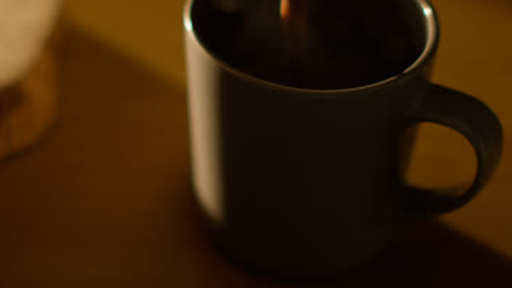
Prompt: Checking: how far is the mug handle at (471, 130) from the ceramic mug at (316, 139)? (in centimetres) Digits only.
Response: 5.0

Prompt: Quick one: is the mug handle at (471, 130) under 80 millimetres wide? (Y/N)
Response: Y

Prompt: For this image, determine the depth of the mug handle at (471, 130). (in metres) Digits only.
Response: 0.329

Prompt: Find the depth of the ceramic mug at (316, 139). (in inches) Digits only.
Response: 13.0

